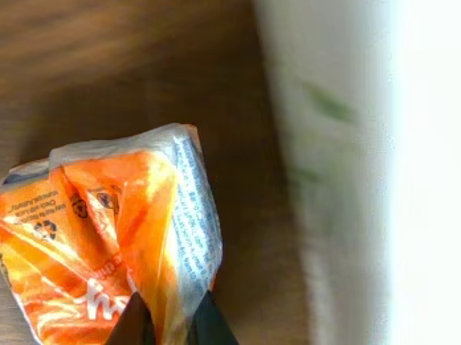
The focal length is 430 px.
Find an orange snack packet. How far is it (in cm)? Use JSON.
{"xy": [97, 218], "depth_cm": 8.7}
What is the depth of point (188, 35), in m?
0.104
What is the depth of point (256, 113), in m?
0.108
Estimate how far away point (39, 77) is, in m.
0.106
